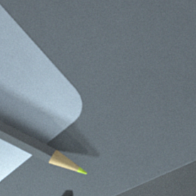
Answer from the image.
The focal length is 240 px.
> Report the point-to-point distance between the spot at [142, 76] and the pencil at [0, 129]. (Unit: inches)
About 3.3 inches.
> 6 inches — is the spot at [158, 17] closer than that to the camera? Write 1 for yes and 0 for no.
1
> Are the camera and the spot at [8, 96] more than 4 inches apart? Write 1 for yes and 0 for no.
1
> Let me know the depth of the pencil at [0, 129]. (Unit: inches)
About 5.5 inches.
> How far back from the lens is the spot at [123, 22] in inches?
About 4.7 inches.
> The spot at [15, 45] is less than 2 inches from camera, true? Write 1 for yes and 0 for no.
0
